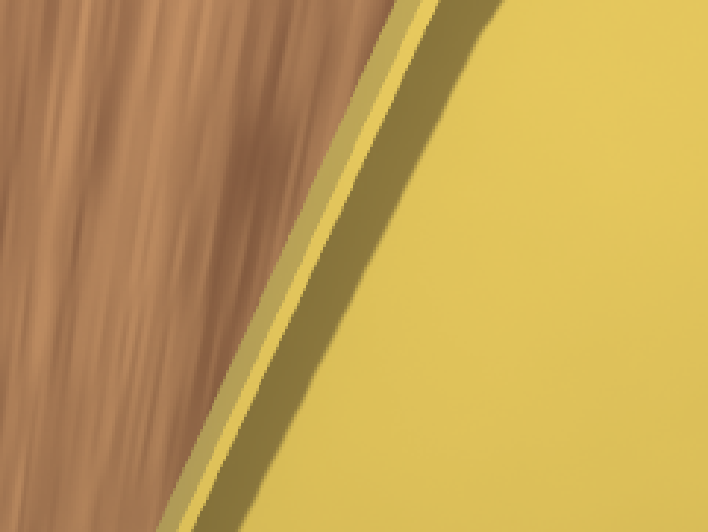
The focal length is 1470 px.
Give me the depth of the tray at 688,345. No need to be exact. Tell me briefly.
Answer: Maybe 24 cm.
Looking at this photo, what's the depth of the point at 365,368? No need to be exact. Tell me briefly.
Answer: 24 cm, roughly.
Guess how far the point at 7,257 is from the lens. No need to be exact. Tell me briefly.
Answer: It's about 23 cm away.
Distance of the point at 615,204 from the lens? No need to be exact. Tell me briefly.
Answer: 23 cm.
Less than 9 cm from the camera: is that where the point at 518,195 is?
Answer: No.
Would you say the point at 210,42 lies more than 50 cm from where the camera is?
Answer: No.
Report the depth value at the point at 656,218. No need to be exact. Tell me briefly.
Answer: I'd estimate 23 cm.
